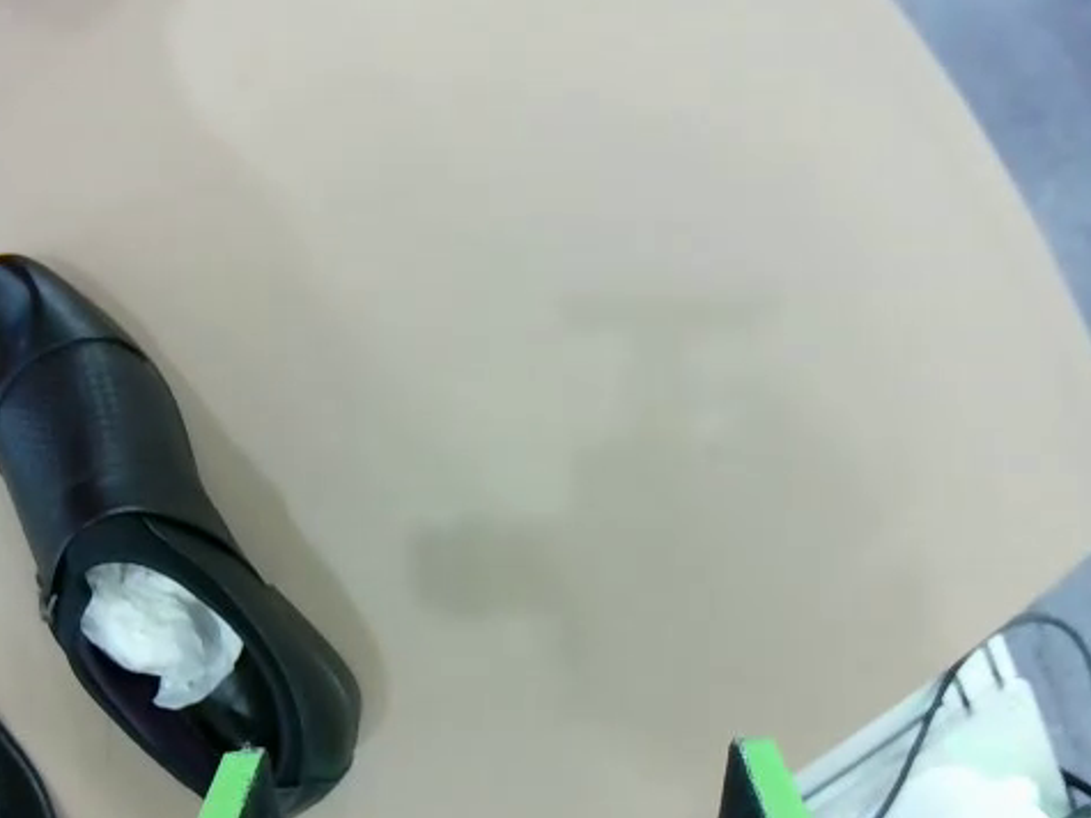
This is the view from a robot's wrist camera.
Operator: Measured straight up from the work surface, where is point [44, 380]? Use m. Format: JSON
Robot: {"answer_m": 0.05}
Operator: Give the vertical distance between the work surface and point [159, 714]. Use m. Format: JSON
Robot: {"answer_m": 0.05}
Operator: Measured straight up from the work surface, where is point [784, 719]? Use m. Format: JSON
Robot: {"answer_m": 0.00}
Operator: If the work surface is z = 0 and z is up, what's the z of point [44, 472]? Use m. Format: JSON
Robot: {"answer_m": 0.06}
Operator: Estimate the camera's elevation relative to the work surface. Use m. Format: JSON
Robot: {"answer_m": 0.35}
